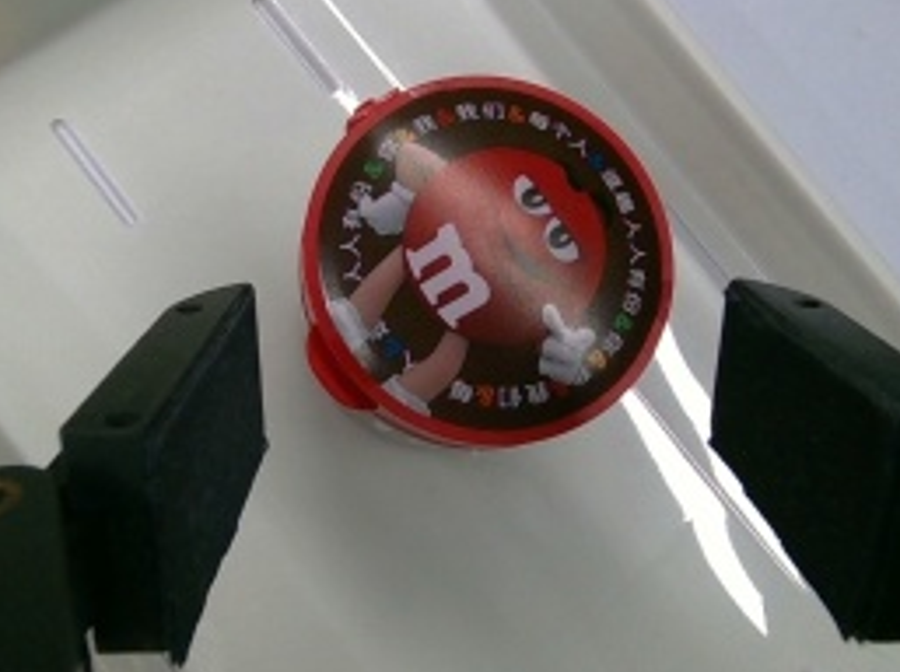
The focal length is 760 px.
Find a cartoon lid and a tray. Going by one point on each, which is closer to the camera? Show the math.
Cartoon lid: at (485, 267), depth ≈ 12.6 cm
Tray: at (15, 155), depth ≈ 19.5 cm
Compare the depths: 12.6 < 19.5
Closer to the camera: cartoon lid
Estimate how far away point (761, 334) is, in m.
0.09
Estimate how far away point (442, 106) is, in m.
0.13
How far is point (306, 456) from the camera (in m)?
0.19
